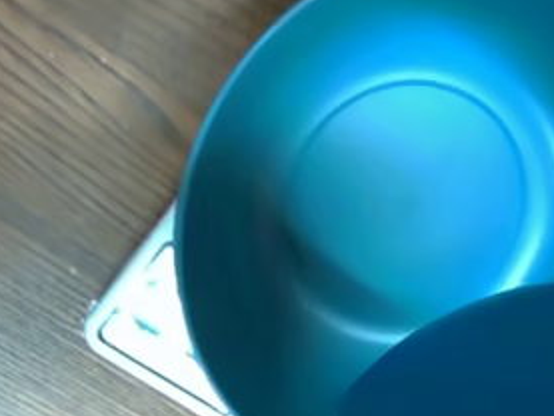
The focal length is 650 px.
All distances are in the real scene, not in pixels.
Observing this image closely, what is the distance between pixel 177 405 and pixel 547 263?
0.566ft

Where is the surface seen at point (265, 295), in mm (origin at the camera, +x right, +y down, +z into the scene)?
(-4, 31, 230)

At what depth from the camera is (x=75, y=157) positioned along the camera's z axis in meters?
0.268

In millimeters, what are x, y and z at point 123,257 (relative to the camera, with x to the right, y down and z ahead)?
(-65, 21, 278)

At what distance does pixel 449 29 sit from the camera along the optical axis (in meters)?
0.213

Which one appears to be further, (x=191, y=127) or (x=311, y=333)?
(x=191, y=127)

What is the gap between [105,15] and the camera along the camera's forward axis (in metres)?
0.258

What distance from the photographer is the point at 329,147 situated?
9.30 inches

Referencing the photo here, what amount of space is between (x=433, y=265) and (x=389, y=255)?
1.8 cm

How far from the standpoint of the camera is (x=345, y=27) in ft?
0.646

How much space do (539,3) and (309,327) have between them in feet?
0.436

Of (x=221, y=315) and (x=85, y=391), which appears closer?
(x=221, y=315)

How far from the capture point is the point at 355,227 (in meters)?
0.246

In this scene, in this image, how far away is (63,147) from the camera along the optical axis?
0.267m

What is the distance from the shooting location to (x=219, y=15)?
0.262 m

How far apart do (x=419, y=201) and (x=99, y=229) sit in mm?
131

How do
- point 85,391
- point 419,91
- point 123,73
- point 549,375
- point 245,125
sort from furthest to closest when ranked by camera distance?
point 85,391 > point 123,73 > point 419,91 > point 245,125 > point 549,375
